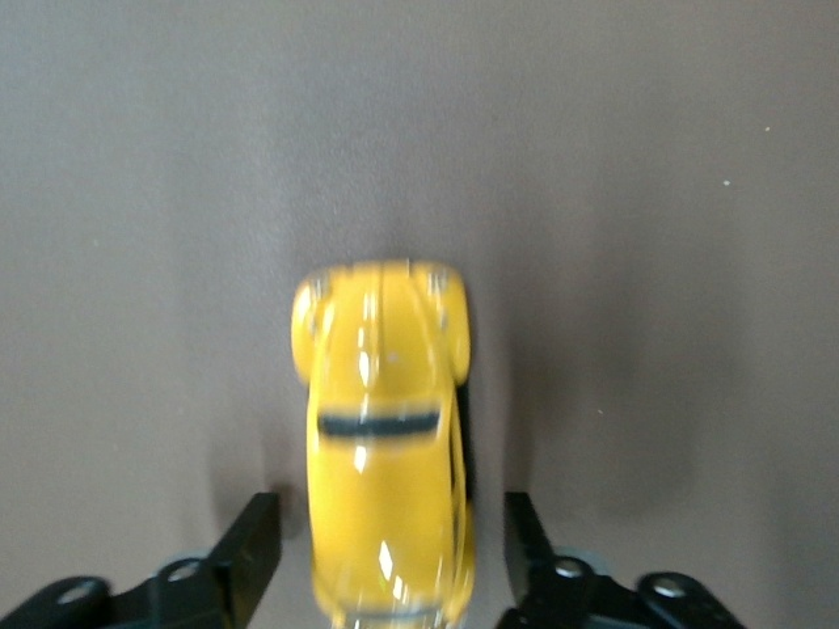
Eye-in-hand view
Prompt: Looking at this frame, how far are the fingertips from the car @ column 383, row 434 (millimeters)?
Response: 53 mm

